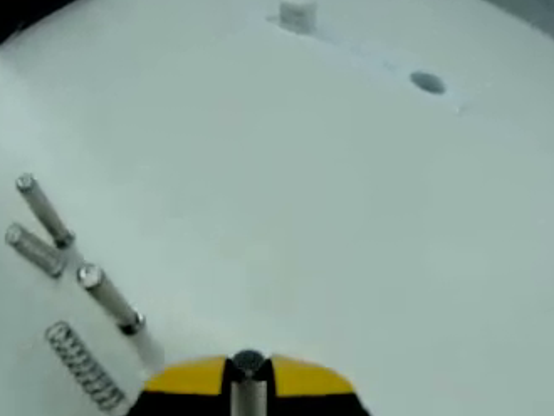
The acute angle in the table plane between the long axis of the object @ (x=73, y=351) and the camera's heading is 55 degrees.
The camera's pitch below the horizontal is 52 degrees.
